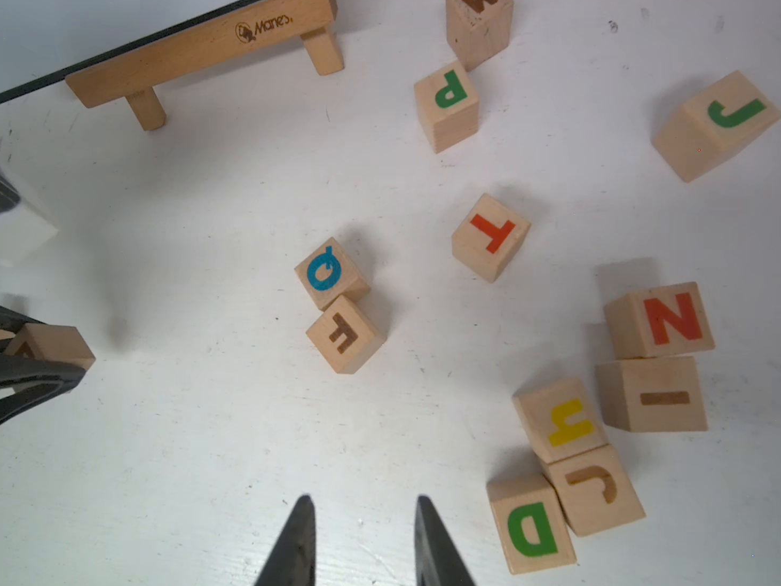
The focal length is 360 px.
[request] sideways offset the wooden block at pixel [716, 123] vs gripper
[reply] Right by 165 mm
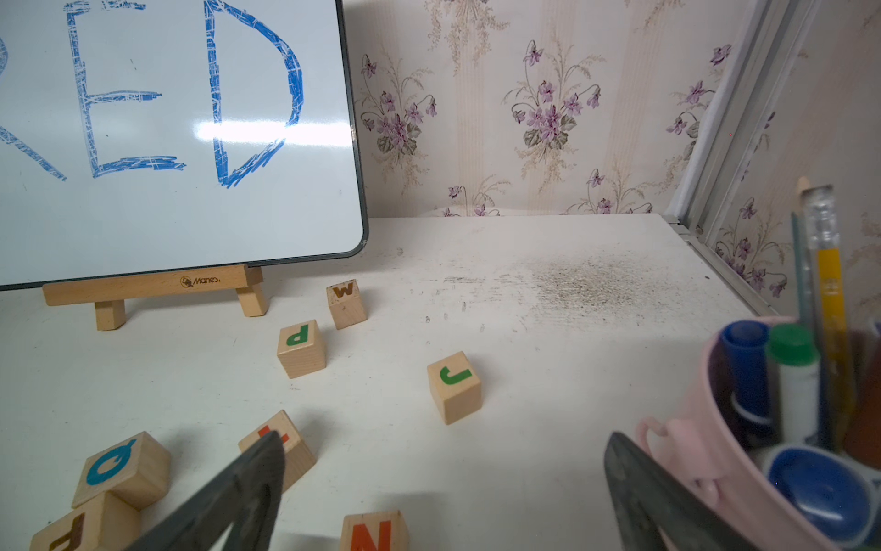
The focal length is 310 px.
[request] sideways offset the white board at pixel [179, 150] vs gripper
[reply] Left by 250 mm
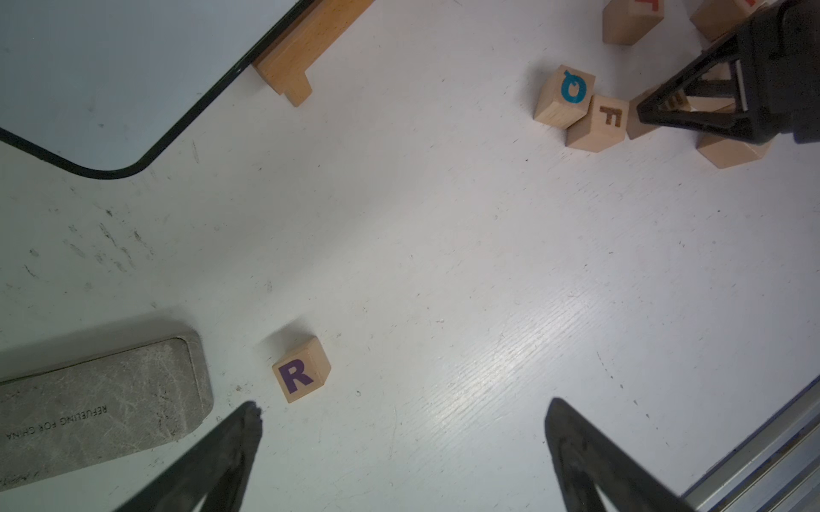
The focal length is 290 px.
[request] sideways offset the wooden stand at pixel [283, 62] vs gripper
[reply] Left by 78 mm
